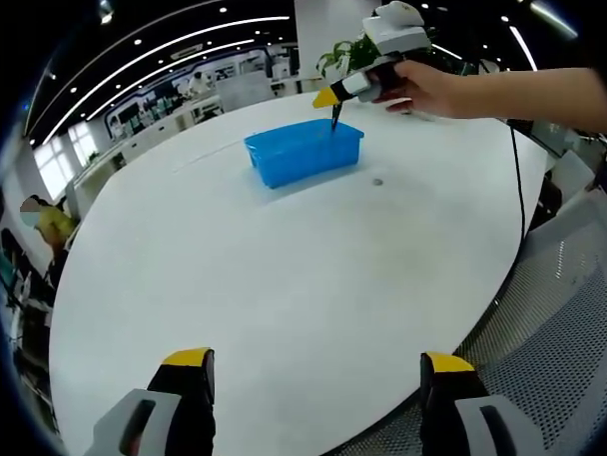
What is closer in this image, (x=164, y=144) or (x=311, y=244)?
(x=311, y=244)

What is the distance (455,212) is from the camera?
22.4 cm

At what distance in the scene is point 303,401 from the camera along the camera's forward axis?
11.1cm

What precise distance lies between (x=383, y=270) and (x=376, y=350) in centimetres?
7.5

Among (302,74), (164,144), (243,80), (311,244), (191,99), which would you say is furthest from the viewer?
(191,99)

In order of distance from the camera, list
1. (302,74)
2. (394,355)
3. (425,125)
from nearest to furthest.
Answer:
(394,355) < (425,125) < (302,74)

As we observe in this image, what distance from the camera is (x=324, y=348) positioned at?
0.454ft

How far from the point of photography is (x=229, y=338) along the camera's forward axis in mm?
152

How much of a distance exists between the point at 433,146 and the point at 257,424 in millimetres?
535

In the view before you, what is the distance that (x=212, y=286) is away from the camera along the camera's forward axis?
0.192 meters

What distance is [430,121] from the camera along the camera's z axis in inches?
20.74

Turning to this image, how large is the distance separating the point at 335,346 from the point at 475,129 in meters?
0.855

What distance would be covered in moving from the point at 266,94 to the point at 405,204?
5.560 feet

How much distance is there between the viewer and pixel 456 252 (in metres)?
0.181

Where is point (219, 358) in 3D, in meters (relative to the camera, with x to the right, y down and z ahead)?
(-0.072, 0.104, 0.139)

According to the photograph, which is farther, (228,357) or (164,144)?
(164,144)

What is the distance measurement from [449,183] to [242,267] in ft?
1.052

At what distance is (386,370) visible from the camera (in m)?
0.118

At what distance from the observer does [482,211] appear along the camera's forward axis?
221 mm

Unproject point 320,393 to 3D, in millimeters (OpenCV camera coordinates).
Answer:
(10, 115, 114)

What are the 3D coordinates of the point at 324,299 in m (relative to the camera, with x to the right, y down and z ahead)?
(0.018, 0.060, 0.169)

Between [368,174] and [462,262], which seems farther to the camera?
[368,174]

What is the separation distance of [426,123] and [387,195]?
0.460 m
